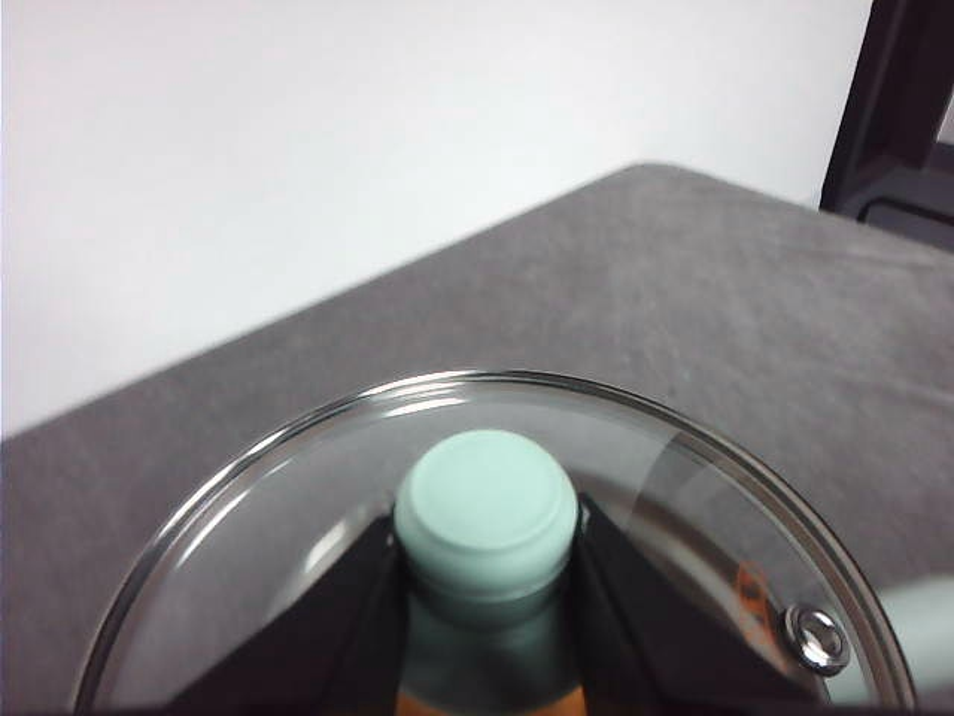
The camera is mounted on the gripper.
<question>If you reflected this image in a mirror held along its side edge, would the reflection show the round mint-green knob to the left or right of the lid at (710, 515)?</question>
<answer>right</answer>
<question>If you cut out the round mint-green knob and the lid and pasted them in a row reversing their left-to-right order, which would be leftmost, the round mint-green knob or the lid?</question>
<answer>the lid</answer>
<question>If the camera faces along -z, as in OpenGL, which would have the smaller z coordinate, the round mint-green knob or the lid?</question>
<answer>the lid</answer>
